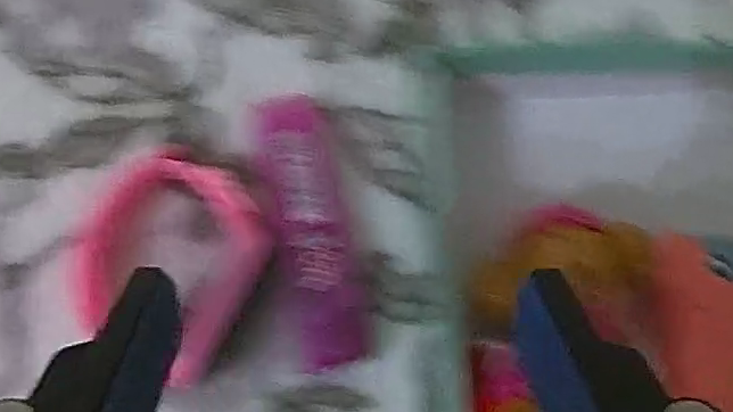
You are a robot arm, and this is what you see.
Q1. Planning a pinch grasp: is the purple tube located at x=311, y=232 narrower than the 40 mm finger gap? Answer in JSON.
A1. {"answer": true}

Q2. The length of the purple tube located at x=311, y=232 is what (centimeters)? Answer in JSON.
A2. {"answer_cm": 7.9}

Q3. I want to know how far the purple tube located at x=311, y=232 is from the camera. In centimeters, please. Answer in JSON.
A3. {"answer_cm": 19.2}

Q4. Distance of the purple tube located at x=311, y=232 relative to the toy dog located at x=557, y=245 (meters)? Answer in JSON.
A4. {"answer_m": 0.067}

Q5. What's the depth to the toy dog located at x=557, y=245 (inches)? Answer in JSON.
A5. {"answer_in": 6.7}

